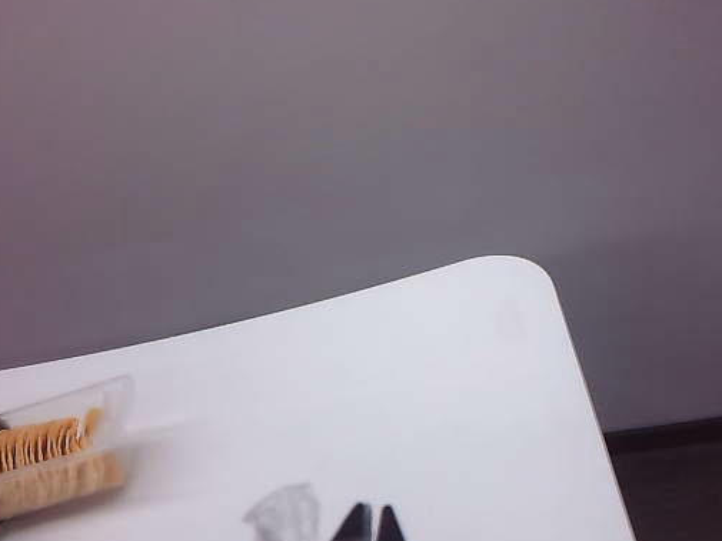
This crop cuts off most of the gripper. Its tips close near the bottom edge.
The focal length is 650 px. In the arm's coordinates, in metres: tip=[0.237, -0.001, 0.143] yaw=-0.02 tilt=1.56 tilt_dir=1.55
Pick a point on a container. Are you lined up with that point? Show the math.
Container: at (56, 448)
Going straight down, the gripper lands: below the image
Gap right in the image ≈ -0.250 m
Gap up in the image ≈ 0.193 m
Image right, in the arm's axes = (cos(yaw), sin(yaw)) = (cos(-0.02), sin(-0.02)) = (1.000, -0.020)
Image up, in the arm's axes = (-sin(yaw), cos(yaw)) = (0.020, 1.000)
Move = gap right × image right + gap up × image up = -0.250 × (1.000, -0.020) + 0.193 × (0.020, 1.000) = (-0.246, 0.198) m
Goal = tip + move = (0.237, -0.001) + (-0.246, 0.198) = (-0.009, 0.197) m
Distance to move = √((-0.246)² + 0.198²) = 0.316 m
Lined up (within 0.02 m)? 0.316 ≥ 0.02, so no
